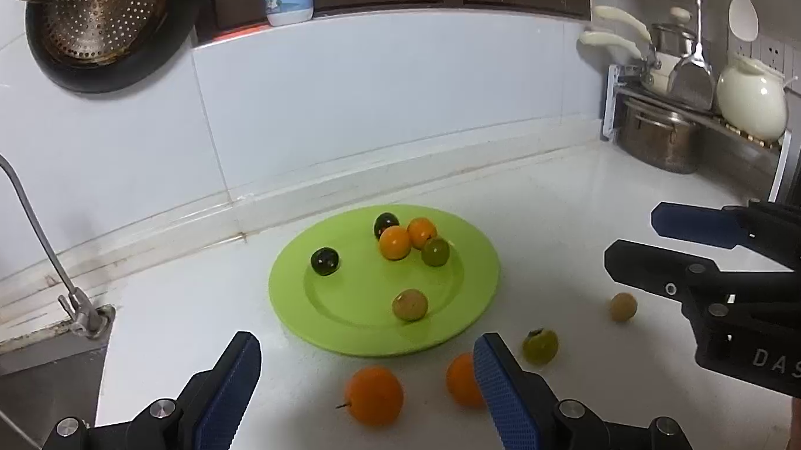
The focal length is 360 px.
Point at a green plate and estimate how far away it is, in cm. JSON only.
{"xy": [343, 312], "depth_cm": 31.0}
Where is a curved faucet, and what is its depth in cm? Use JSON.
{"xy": [89, 323], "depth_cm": 32.6}
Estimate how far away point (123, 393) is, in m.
0.251
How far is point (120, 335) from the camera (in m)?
0.314
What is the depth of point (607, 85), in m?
0.574
